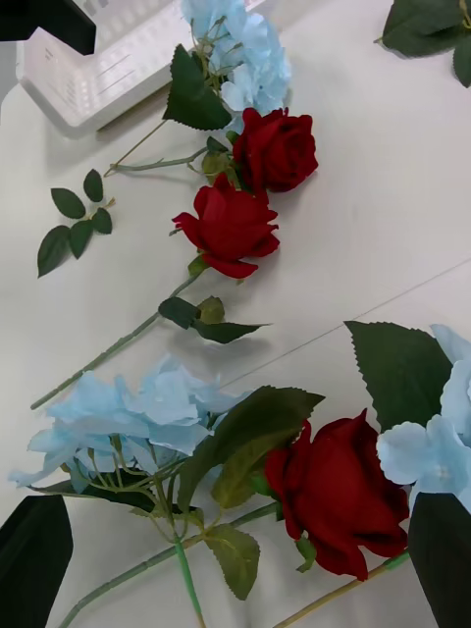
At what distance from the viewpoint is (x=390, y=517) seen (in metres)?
0.196

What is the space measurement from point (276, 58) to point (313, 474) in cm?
39.8

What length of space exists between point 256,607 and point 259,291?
236 mm

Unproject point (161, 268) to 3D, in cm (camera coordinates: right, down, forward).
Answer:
(-7.4, -5.0, 41.5)

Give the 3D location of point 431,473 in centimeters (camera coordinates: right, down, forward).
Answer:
(7.9, 6.2, 15.0)

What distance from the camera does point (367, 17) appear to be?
46.0 centimetres

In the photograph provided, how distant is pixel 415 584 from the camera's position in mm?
222

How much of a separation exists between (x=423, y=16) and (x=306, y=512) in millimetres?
479

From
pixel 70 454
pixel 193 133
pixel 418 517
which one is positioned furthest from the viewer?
pixel 193 133

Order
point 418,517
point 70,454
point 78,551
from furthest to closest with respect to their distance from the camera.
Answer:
point 78,551
point 70,454
point 418,517

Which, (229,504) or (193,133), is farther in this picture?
(193,133)

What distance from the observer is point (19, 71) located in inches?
20.32

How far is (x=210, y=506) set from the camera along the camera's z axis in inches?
11.30

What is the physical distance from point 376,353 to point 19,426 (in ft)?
1.225

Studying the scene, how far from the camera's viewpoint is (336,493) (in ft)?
0.660

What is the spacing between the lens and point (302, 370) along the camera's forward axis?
0.303m

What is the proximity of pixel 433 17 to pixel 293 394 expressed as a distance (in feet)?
1.359

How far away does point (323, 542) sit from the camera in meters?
0.210

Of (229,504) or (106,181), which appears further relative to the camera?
(106,181)

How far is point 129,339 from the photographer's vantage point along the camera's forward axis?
39.0 centimetres

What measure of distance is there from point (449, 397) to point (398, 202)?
22.8 centimetres

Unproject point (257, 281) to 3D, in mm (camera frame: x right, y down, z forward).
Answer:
(25, -32, 357)
